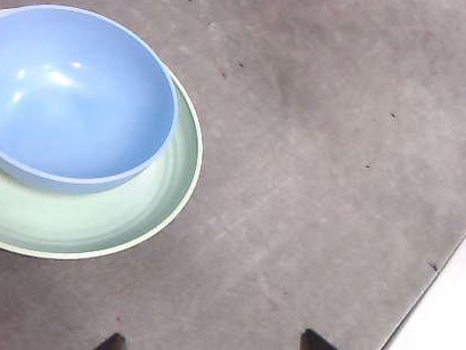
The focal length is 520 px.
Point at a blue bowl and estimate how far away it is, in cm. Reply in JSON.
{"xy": [65, 97], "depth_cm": 38.6}
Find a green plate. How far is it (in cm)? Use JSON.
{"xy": [9, 216], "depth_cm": 33.0}
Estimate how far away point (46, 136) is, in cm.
37.0
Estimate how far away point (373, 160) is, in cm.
48.3
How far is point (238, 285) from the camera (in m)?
0.377
